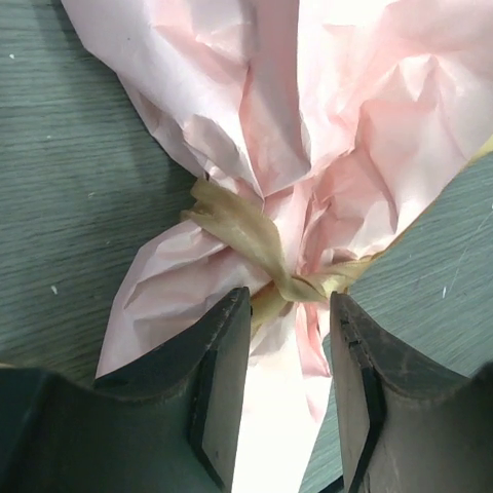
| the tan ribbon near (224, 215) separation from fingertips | 4 cm |
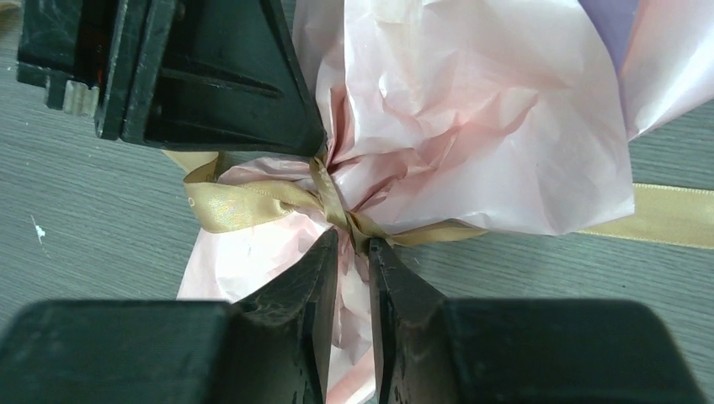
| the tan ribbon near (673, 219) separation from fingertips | 15 cm |
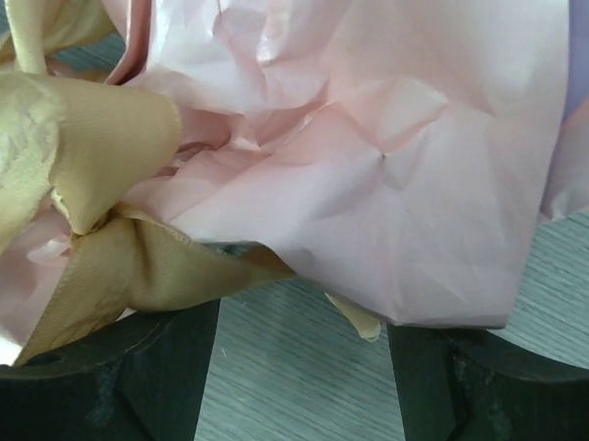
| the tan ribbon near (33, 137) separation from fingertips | 9 cm |
